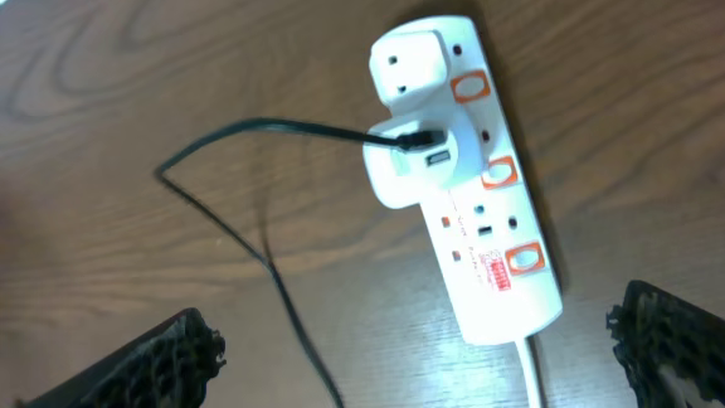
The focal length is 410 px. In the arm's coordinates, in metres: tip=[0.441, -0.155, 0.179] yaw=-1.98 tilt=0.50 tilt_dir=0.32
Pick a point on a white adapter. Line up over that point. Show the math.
White adapter: at (460, 176)
Where the gripper would land: (492, 220)
Gap right in the picture ~ -0.014 m
Gap up in the picture ~ 0.029 m
Picture right, in the arm's axes = (cos(yaw), sin(yaw)) = (cos(-1.98), sin(-1.98)) = (-0.398, -0.917)
Picture up, in the arm's axes = (-sin(yaw), cos(yaw)) = (0.917, -0.398)
Move = gap right * picture right + gap up * picture up = -0.014 * (-0.398, -0.917) + 0.029 * (0.917, -0.398) = (0.032, 0.001) m
New position = tip + move = (0.441, -0.155) + (0.032, 0.001) = (0.473, -0.154) m
Length of the move = sqrt(0.032**2 + 0.001**2) = 0.032 m
Lined up to begin with (within 0.02 m)? 0.032 >= 0.02, so no
